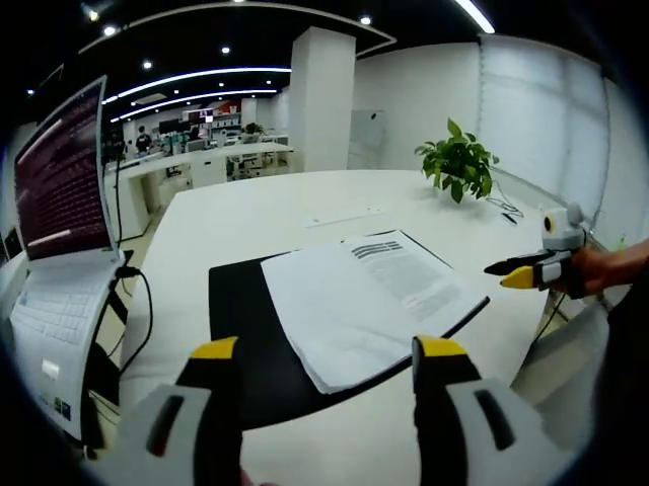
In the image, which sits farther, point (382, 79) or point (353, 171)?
point (382, 79)

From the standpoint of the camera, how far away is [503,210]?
917mm

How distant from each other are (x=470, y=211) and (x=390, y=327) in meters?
0.800

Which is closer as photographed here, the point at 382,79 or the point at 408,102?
the point at 408,102

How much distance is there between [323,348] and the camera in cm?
26.3

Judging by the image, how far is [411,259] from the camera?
0.443 metres

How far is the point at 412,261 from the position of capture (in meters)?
0.438

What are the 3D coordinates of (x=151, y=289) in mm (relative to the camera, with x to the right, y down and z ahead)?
(-358, 94, 320)

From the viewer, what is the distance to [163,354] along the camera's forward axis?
213 mm

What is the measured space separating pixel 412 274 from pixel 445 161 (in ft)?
2.106

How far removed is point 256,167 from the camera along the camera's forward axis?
4634mm

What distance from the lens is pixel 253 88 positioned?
17.364 feet

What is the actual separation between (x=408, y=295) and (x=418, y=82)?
10.669 ft

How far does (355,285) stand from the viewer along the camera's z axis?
14.76 inches

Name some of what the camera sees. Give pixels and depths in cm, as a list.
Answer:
- potted plant (460, 162): 75.1 cm

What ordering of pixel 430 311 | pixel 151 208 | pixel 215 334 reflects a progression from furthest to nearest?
pixel 151 208
pixel 430 311
pixel 215 334

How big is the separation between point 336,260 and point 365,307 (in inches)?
5.24

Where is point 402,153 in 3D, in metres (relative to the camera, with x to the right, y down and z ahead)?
(1.127, -1.350, 2.876)
